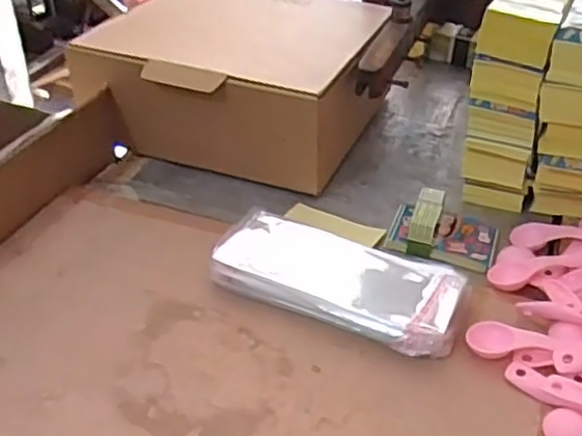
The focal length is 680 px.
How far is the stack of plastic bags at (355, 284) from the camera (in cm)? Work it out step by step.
Endpoints: (214, 246), (455, 319)
Real size ≈ 19.6 cm
Apparent size = √((455 − 214)² + (319 − 246)²) = 252 px
Depth = focal length × real size ÷ apparent size = 680 × 19.6 ÷ 252 = 52.9 cm
